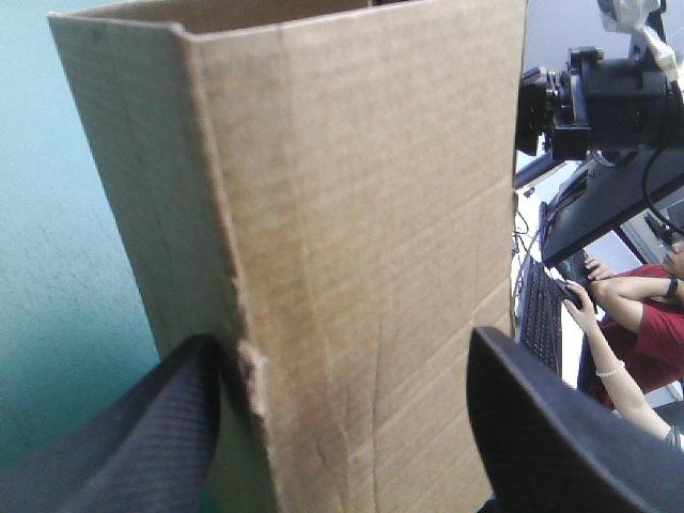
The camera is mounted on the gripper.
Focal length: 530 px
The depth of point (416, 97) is 4.7 inches.
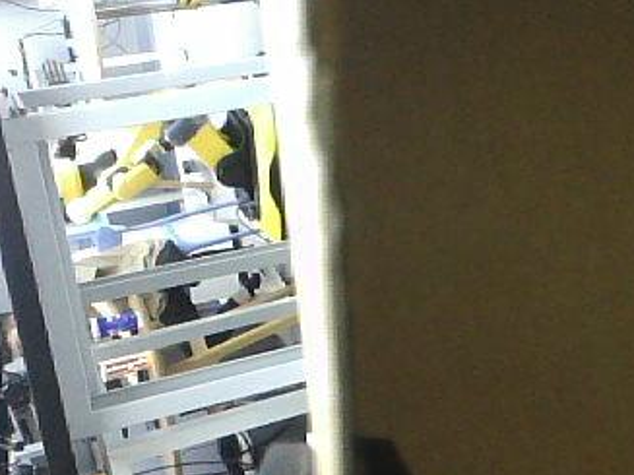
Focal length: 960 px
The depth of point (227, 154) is 124.1 inches.
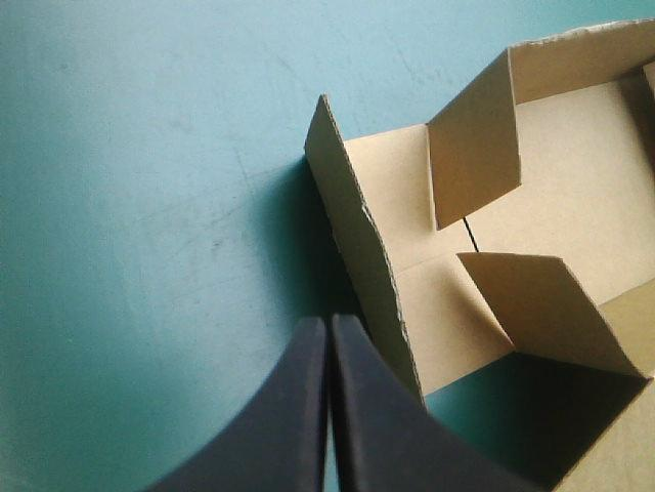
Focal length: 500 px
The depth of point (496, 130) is 11.6 inches.
